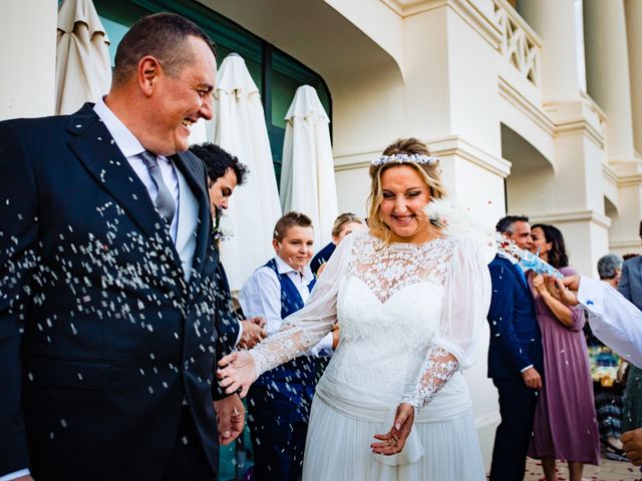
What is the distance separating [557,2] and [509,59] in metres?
2.93

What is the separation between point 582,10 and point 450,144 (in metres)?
12.8

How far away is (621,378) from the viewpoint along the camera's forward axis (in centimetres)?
516

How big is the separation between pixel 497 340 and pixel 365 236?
1.98 metres

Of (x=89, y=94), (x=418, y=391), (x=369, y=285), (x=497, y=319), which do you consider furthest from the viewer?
(x=497, y=319)

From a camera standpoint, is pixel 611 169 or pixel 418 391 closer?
pixel 418 391

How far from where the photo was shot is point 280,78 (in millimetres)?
6262

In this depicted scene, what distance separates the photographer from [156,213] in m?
1.77

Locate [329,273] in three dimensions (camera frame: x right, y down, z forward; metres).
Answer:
(0.04, 0.17, 2.92)

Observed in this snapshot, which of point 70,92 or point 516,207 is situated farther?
point 516,207

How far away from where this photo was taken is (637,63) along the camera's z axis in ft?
56.3

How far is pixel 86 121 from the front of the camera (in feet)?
5.84

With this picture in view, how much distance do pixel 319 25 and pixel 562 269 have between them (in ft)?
10.9

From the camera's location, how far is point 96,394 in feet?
5.35

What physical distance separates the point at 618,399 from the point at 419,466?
4925 mm

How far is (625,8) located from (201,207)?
1978 centimetres

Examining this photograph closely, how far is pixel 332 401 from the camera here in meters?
2.68

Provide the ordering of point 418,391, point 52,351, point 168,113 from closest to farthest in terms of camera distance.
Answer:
point 52,351 < point 168,113 < point 418,391

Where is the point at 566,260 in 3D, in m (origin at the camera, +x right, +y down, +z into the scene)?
(2.37, 0.19, 5.37)

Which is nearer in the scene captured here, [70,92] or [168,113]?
[168,113]

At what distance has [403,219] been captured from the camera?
276 cm

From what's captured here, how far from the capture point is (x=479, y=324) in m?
2.54

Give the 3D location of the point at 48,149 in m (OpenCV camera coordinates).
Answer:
(-0.80, -0.27, 1.62)
